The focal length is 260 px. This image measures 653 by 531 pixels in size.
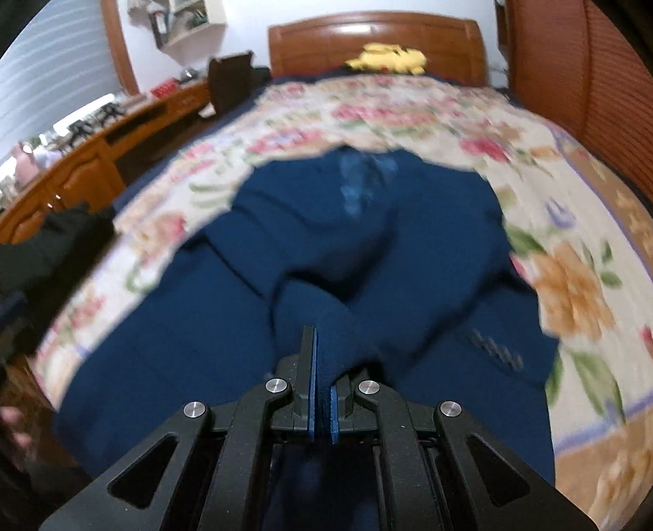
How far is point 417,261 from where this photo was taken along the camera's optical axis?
0.942ft

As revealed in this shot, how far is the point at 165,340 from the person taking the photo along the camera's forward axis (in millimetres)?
242

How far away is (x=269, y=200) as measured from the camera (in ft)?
1.24

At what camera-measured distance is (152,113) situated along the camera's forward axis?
3.650ft

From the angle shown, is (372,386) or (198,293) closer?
(372,386)

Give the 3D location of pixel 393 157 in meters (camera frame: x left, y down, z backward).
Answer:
(-0.129, -0.205, -0.462)

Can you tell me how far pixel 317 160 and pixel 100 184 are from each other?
3.678 ft

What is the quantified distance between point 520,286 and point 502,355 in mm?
91

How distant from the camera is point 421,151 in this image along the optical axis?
51.2cm

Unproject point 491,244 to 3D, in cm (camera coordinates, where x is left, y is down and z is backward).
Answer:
(-19.0, -2.4, -26.1)

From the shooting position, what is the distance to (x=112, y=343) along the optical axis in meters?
0.23

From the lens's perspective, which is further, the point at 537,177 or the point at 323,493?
the point at 537,177

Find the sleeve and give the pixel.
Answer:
(326, 325)

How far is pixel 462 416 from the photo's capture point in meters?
0.06

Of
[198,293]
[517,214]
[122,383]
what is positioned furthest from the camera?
[517,214]

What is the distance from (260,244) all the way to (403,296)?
176 mm

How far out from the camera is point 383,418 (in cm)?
6.6

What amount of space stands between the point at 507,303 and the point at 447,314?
73 mm
